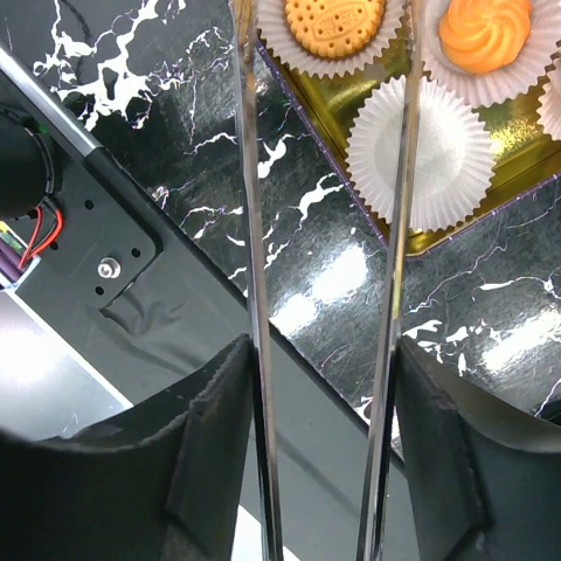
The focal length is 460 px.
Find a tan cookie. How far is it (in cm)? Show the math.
Location: (332, 28)
Edges: (291, 29), (378, 29)
Span in pixels = 378 - 291 = 87 px
True span ≈ 4.1 cm
Distance = focal length · true span / span in pixels = 460 · 4.1 / 87 = 21.7 cm
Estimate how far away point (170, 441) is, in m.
0.07
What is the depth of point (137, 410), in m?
0.09
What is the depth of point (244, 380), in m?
0.12
